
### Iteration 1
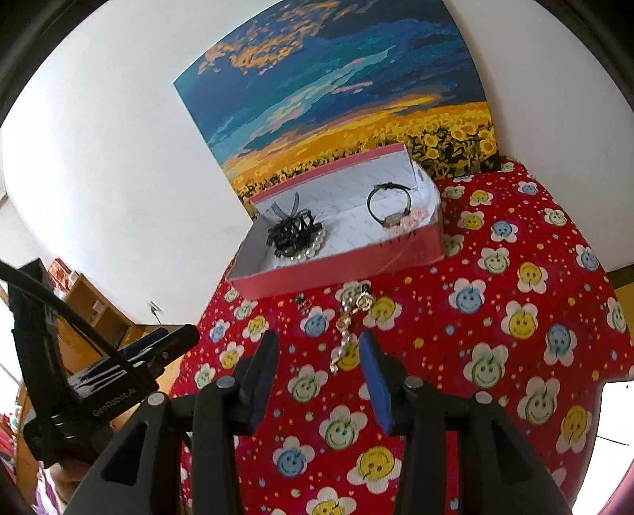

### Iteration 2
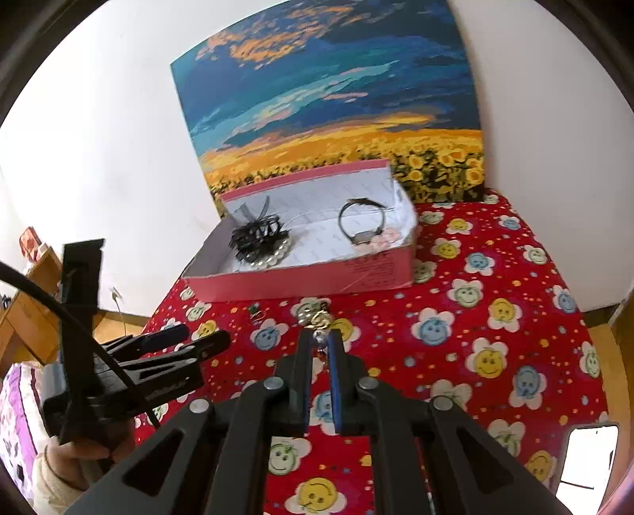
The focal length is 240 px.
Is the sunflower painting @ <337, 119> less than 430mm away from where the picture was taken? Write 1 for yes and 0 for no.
1
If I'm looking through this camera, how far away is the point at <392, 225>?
323mm
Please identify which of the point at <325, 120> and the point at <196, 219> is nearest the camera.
The point at <325, 120>
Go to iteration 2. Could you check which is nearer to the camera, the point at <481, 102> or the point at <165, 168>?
The point at <481, 102>
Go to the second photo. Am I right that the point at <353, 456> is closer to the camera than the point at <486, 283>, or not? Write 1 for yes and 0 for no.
1
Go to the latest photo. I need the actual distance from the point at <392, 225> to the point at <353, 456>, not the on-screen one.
283mm
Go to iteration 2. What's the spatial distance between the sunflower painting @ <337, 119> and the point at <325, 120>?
17mm
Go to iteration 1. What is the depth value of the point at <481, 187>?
280mm
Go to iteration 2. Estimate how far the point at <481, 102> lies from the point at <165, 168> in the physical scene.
671mm
